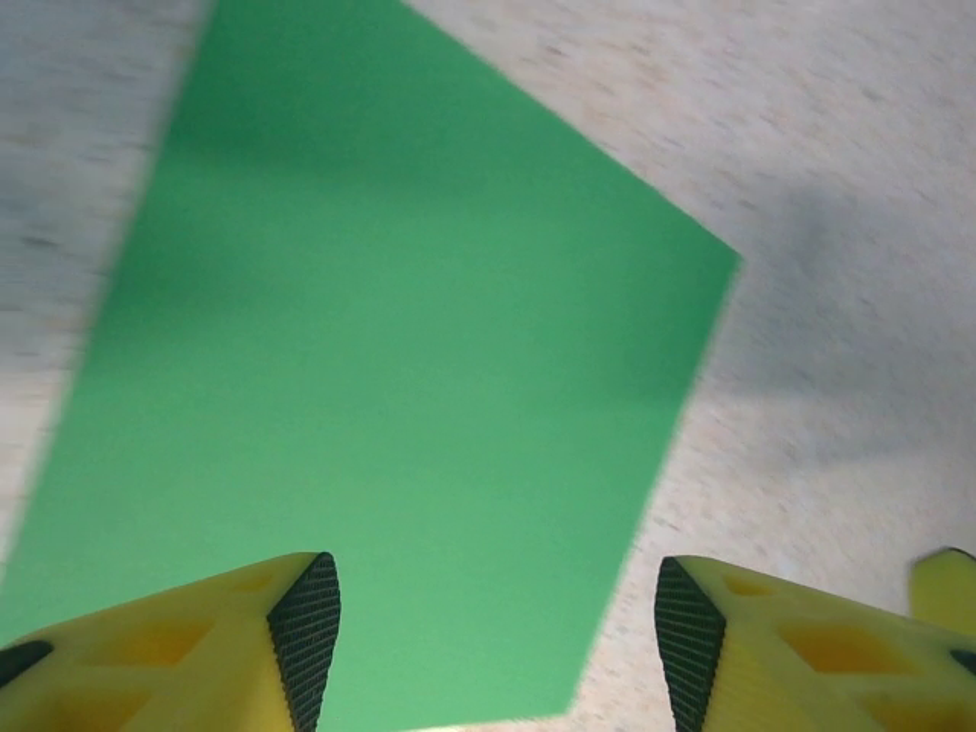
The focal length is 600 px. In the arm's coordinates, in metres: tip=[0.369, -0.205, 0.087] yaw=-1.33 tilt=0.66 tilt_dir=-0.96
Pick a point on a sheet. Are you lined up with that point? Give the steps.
Sheet: pixel (383, 397)
Where the gripper would land if it went straight down: (326, 438)
Offset right in the image: about 0.016 m
Offset up in the image: about 0.008 m
Image right, in the arm's axes = (cos(yaw), sin(yaw)) = (cos(-1.33), sin(-1.33)) = (0.238, -0.971)
Image up, in the arm's axes = (-sin(yaw), cos(yaw)) = (0.971, 0.238)
Move = offset right * image right + offset up * image up = 0.016 * (0.238, -0.971) + 0.008 * (0.971, 0.238) = (0.012, -0.014) m
Goal = tip + move = (0.369, -0.205) + (0.012, -0.014) = (0.381, -0.219) m
Length of the move = sqrt(0.012^2 + (-0.014)^2) = 0.018 m
Lined up (within 0.02 m)? 0.018 < 0.02, so yes
